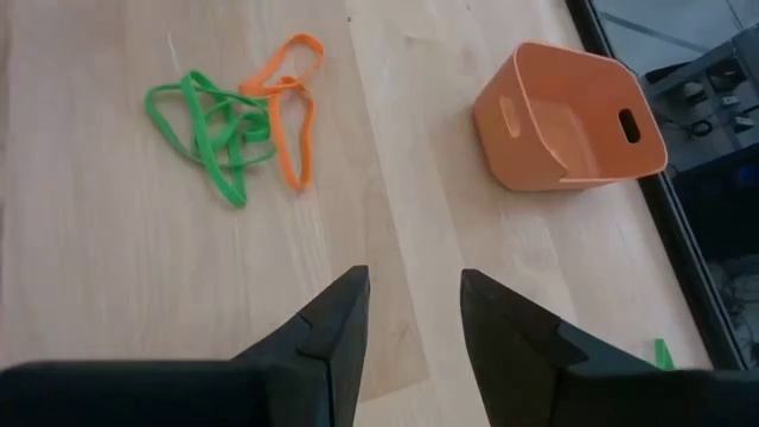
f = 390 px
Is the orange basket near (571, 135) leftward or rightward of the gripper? right
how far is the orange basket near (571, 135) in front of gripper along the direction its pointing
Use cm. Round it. 27 centimeters
